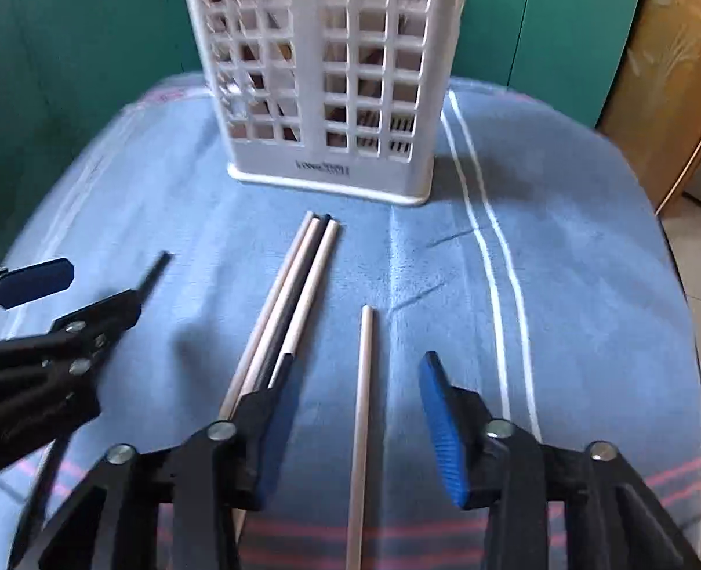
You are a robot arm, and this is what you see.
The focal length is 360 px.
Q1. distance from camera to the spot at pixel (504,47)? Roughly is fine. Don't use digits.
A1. one thousand twenty-three millimetres

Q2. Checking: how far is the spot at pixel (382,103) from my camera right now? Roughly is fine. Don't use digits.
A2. one hundred sixty millimetres

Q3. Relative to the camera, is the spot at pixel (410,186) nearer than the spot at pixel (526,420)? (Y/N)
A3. N

